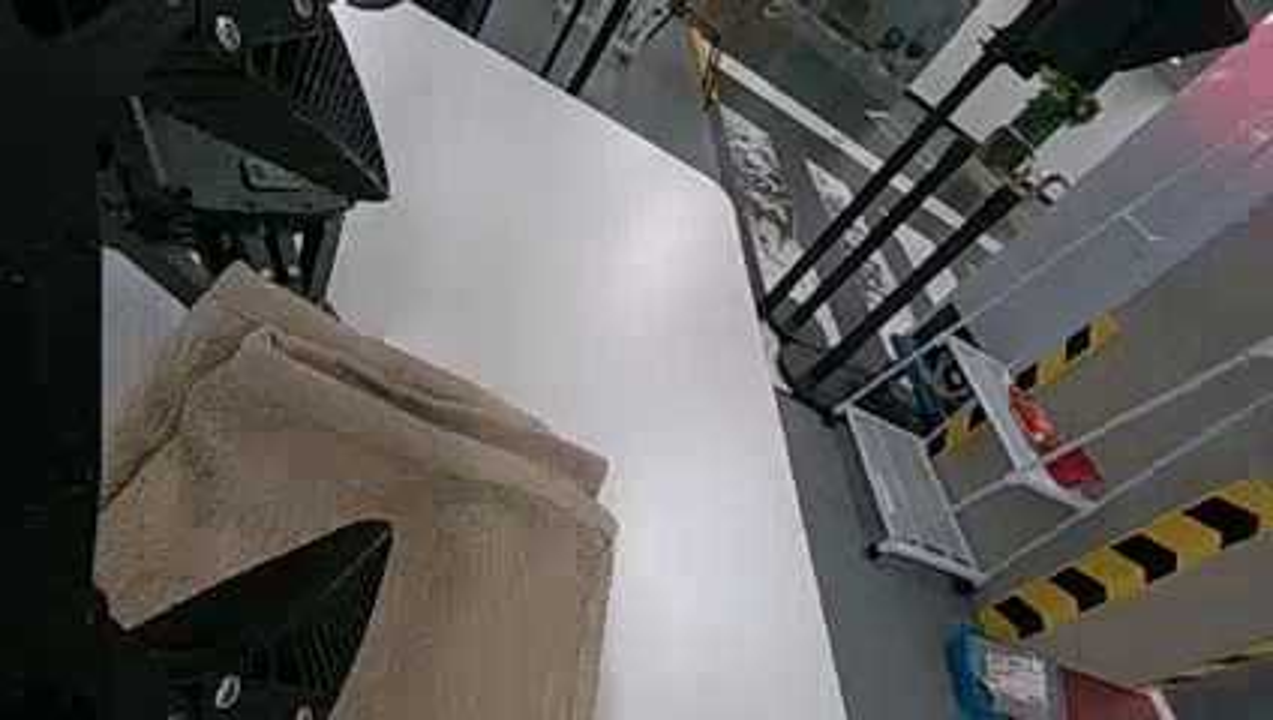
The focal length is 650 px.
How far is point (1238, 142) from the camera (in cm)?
181.3
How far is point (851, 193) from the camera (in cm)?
451.4
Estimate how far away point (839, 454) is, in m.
2.13
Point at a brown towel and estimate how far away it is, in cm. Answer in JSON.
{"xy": [292, 430], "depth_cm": 26.2}
